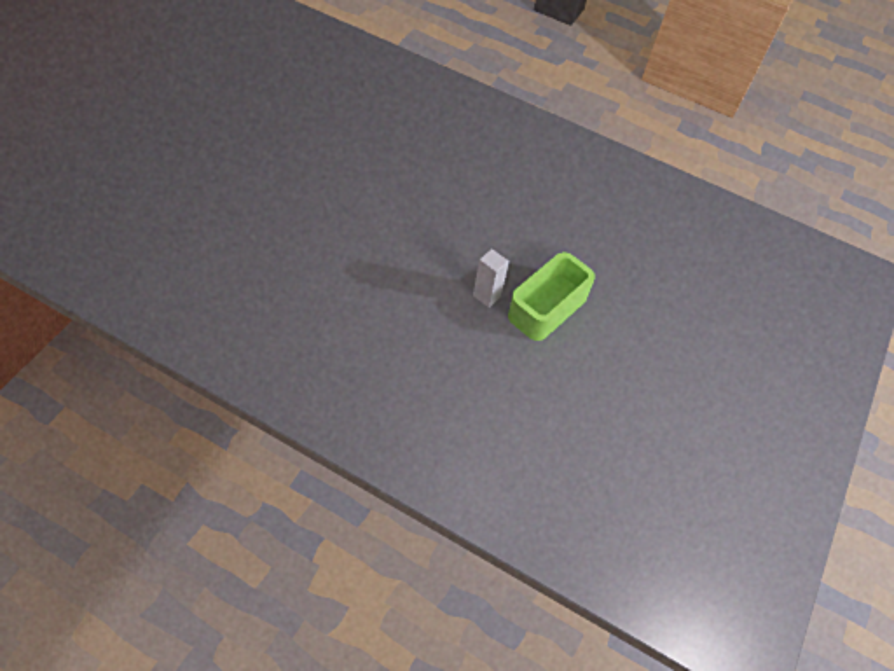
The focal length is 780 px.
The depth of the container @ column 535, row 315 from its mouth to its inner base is 0.042 meters.
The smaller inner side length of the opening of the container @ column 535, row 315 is 0.048 meters.
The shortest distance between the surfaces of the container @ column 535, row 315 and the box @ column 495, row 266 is 0.025 meters.
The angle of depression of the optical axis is 58 degrees.
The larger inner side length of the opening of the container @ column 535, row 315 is 0.105 meters.
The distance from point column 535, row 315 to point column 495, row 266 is 0.086 meters.
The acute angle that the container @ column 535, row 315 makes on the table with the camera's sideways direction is 46 degrees.
